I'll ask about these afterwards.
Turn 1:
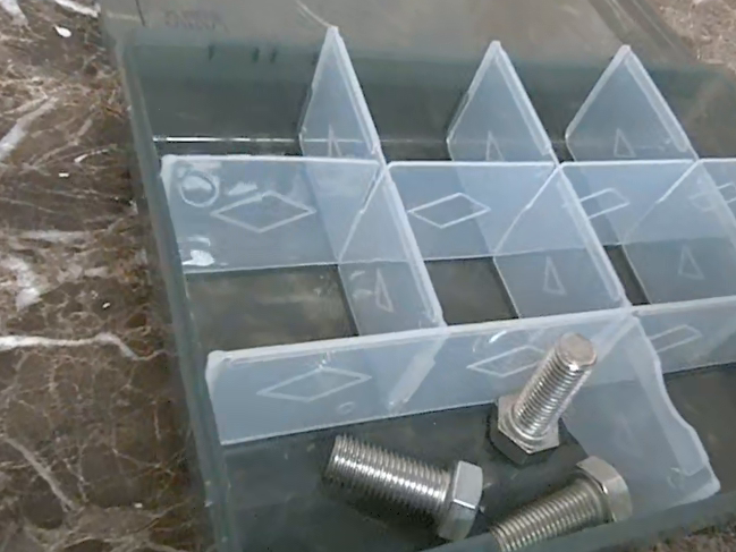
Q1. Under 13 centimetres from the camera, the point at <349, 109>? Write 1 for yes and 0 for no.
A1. 0

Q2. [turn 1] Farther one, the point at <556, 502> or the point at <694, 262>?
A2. point at <694, 262>

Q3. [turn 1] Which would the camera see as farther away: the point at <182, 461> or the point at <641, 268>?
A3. point at <641, 268>

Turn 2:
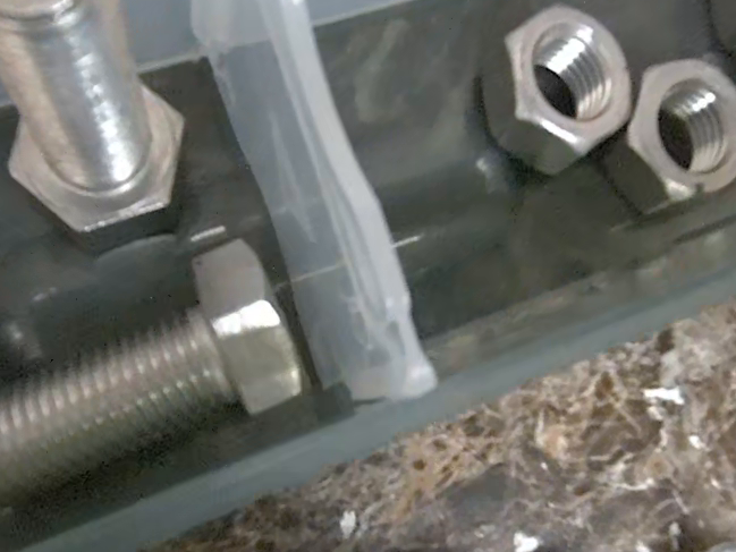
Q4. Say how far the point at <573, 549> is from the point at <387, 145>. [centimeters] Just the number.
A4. 7.9

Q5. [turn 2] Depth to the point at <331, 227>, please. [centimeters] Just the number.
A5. 8.9

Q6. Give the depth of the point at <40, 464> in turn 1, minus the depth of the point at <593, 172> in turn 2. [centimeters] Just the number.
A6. 7.6

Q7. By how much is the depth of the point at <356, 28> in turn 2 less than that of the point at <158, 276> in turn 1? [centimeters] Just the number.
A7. 9.1

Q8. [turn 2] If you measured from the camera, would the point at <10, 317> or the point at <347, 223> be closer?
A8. point at <347, 223>

